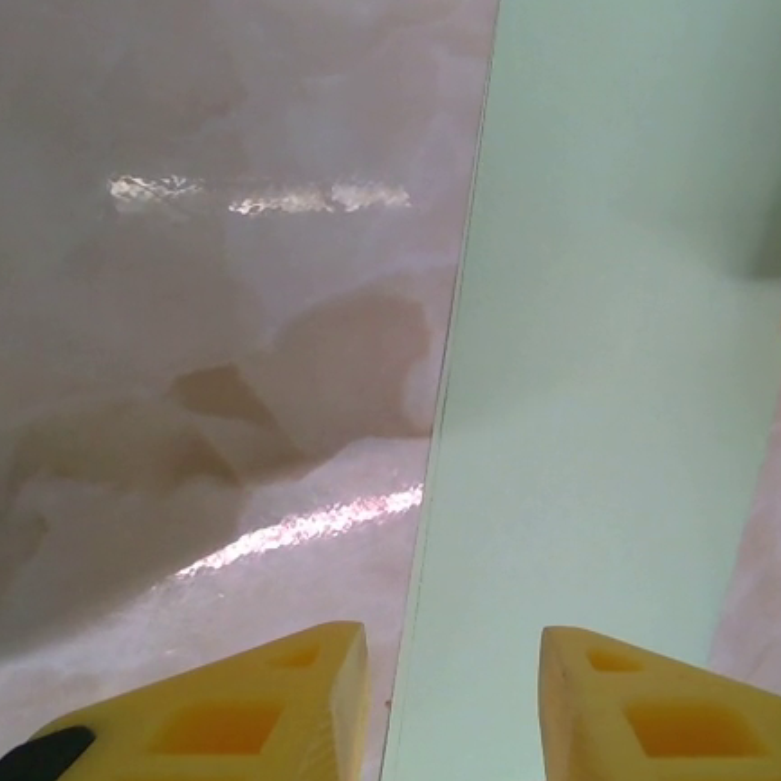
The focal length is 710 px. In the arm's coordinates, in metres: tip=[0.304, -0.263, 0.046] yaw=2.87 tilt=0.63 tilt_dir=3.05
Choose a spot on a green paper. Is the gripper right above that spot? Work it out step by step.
Green paper: at (671, 100)
Spot straight below the gripper: (344, 551)
Error right in the picture ≈ 0.068 m
Error up in the picture ≈ 0.071 m
Picture right, in the arm's axes = (cos(yaw), sin(yaw)) = (cos(2.87), sin(2.87)) = (-0.963, 0.268)
Picture up, in the arm's axes = (-sin(yaw), cos(yaw)) = (-0.268, -0.963)
Move = error right · picture right + error up · picture up = 0.068 · (-0.963, 0.268) + 0.071 · (-0.268, -0.963) = (-0.085, -0.050) m
New position = tip + move = (0.304, -0.263) + (-0.085, -0.050) = (0.219, -0.313) m
Length of the move = √((-0.085)² + (-0.050)²) = 0.099 m
Lined up (within 0.02 m)? 0.099 ≥ 0.02, so no
